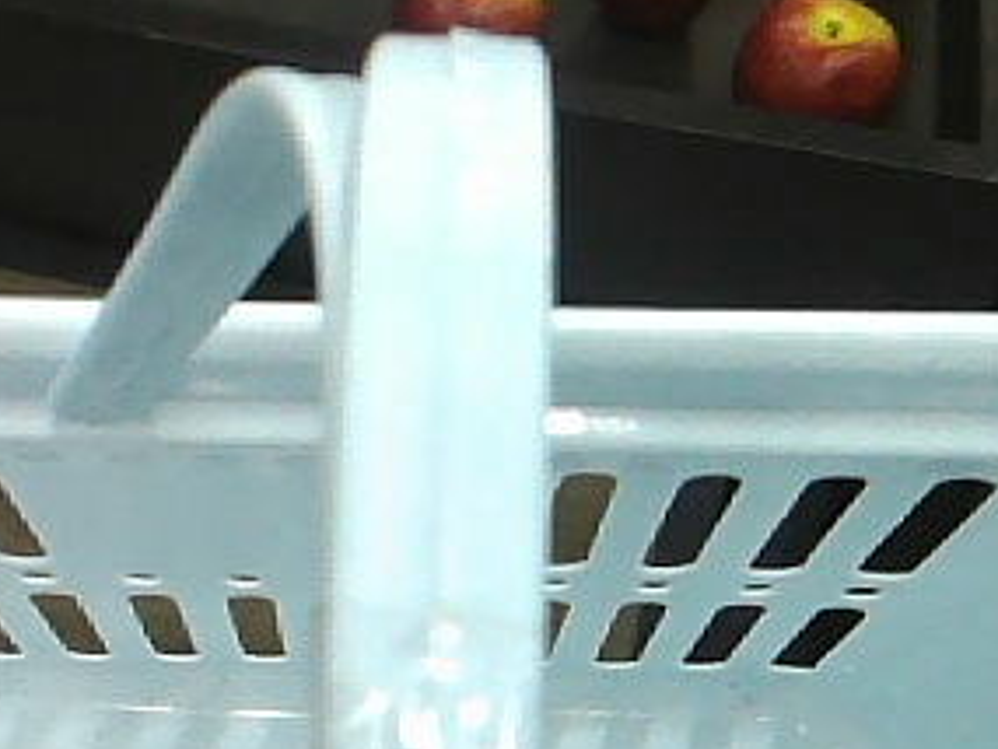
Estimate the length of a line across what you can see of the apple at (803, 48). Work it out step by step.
Actual span ≈ 7.2 cm
Edge pixels: (748, 37), (899, 68)
Apparent span = sqrt((899 - 748)^2 + (68 - 37)^2) = 154 px
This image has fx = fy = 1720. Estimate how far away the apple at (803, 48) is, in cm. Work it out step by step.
Distance = focal length * actual span / apparent span = 1720 * 7.2 / 154 = 80.4 cm
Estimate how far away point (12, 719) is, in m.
0.340
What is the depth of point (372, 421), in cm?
9.8
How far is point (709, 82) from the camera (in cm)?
89.8
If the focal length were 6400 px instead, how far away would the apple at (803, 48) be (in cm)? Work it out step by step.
Distance = focal length * actual span / apparent span = 6400 * 7.2 / 154 = 299.2 cm
